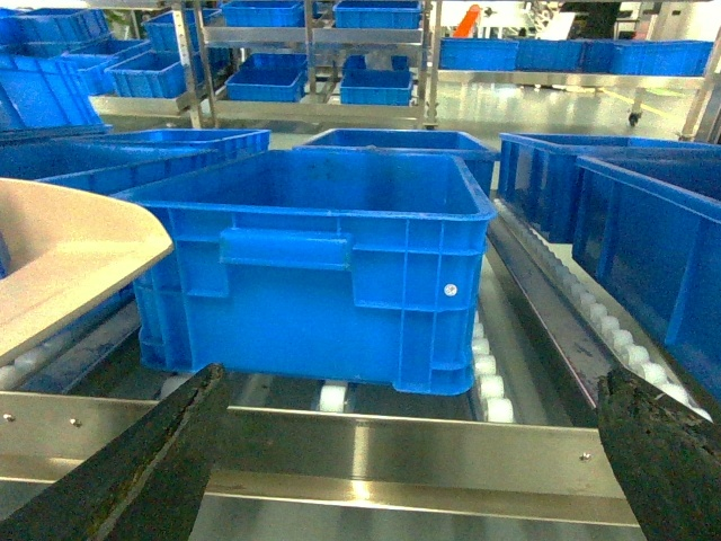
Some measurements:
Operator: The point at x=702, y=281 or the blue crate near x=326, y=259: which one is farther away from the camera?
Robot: My answer is the point at x=702, y=281.
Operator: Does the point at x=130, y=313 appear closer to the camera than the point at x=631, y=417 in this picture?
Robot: no
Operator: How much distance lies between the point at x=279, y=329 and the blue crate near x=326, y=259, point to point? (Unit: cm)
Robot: Estimated: 9.0 cm.
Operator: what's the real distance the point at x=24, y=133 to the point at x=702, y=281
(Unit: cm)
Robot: approx 118.1 cm
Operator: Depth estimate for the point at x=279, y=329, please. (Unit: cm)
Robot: Looks like 39.5 cm.
